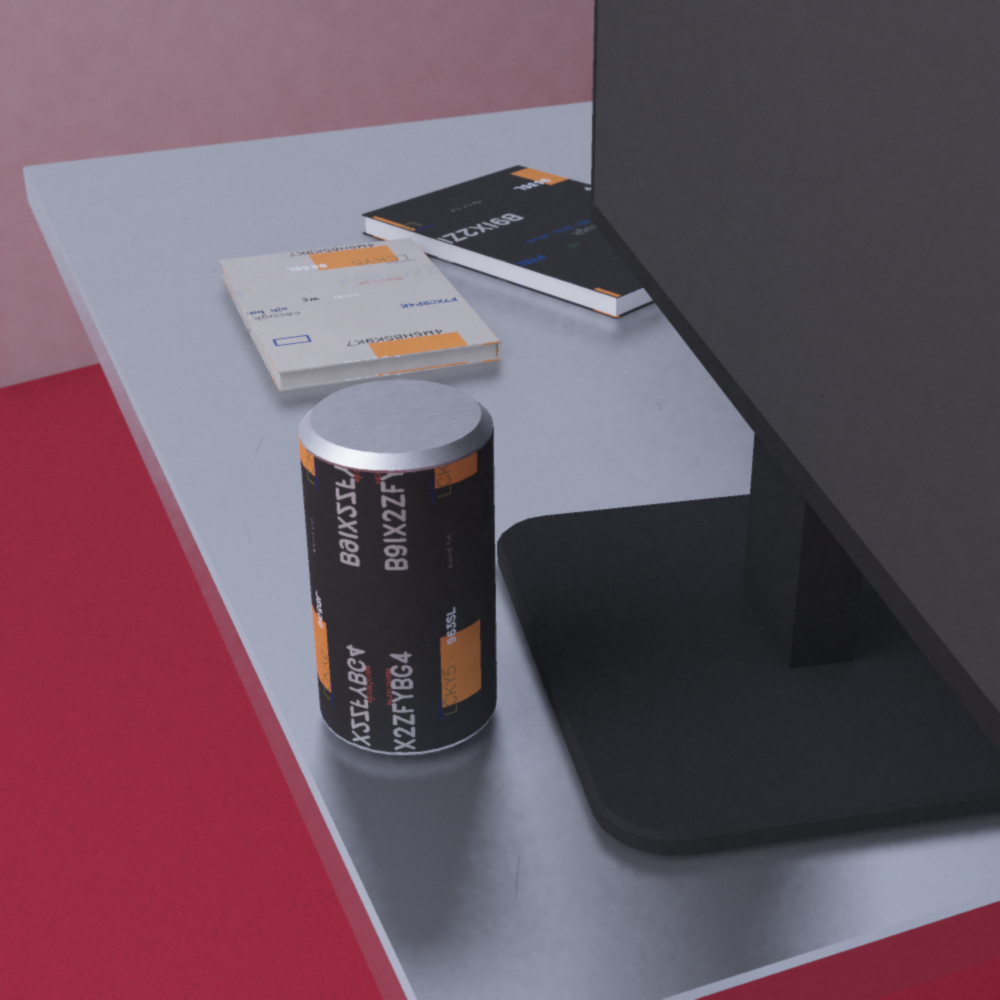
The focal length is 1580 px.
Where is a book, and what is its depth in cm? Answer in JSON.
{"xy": [355, 314], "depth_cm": 90.9}
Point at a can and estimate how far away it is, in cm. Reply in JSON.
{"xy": [402, 564], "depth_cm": 52.3}
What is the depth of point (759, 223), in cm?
54.9
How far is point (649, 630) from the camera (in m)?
0.619
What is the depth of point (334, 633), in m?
0.547
